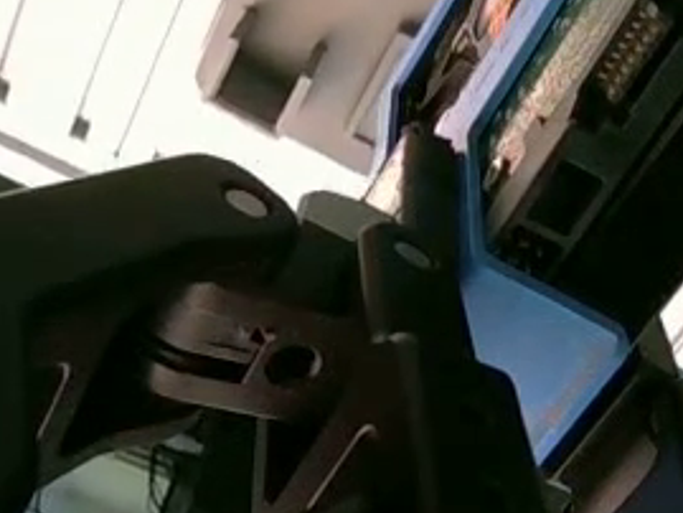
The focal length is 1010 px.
From where the picture was taken, the spot at (663, 278) is about 13.6 cm away.
In camera coordinates, the spot at (293, 171) has a depth of 49.5 cm.
The spot at (67, 232) and the spot at (29, 283) sit about 0.9 cm from each other.
Measured from the camera, the spot at (67, 232) is 9.9 cm away.
In the comparison between the spot at (430, 382) and the spot at (260, 194), the closer to the camera is the spot at (430, 382).
Looking through the camera, the spot at (374, 217) is about 13.7 cm away.
